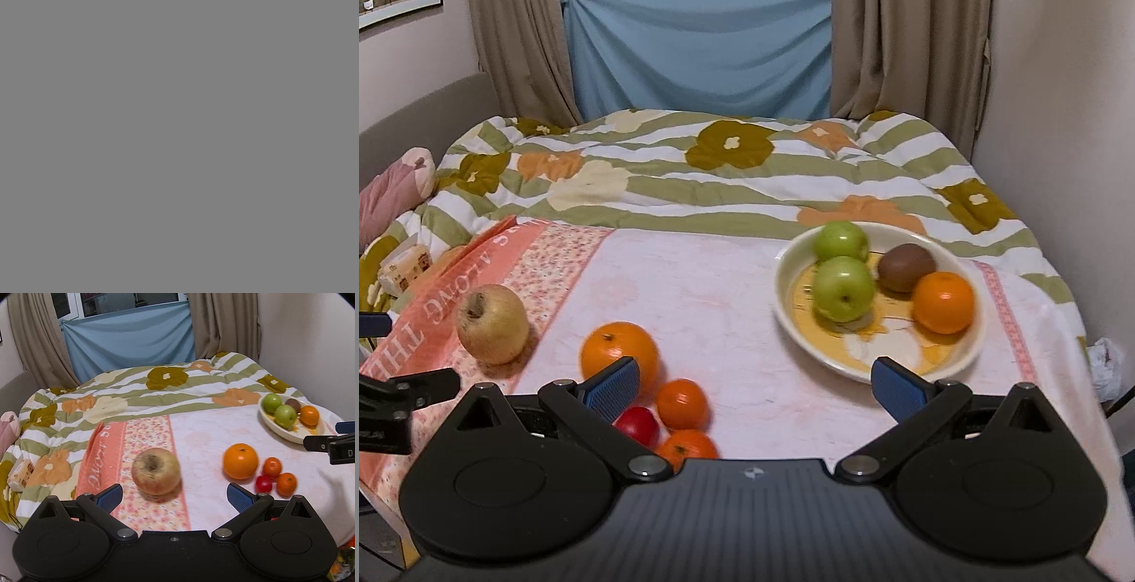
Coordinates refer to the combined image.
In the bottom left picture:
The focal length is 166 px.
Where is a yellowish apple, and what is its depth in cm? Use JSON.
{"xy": [157, 470], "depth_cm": 22.3}
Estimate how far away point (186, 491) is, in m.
0.26
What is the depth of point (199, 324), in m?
1.04
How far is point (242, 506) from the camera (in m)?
0.11
